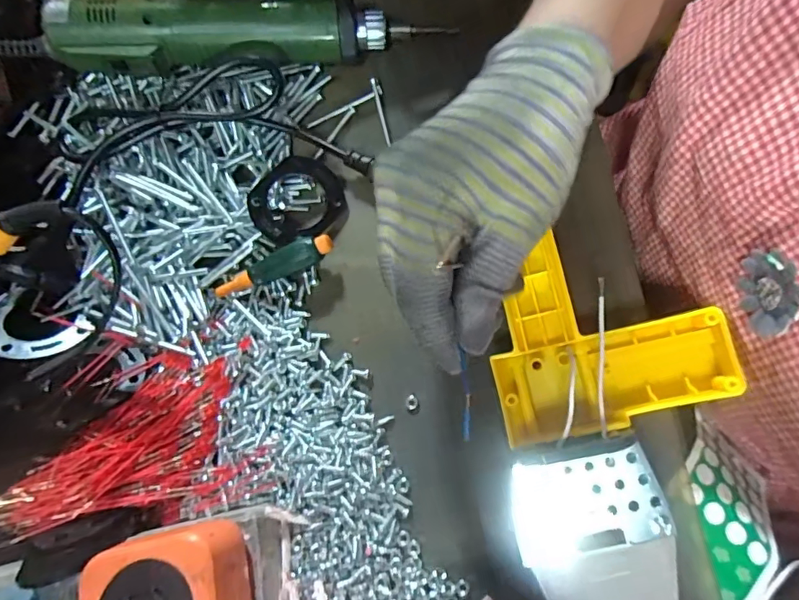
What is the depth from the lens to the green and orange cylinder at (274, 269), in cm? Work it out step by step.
Edges: (218, 297), (332, 240)
Physical size parallel to the image plane ≈ 7.6 cm
Size in the image = sqrt((332 - 218)^2 + (297 - 240)^2) = 127 px
Focal length ≈ 490 px
Distance from the camera = focal length * physical size / size in the image = 490 * 7.6 / 127 = 29.3 cm
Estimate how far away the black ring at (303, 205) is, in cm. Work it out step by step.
Edges: (247, 201), (347, 201)
Physical size parallel to the image plane ≈ 6.3 cm
Size in the image = 347 - 247 = 100 px
Distance from the camera = focal length * physical size / size in the image = 490 * 6.3 / 100 = 30.9 cm
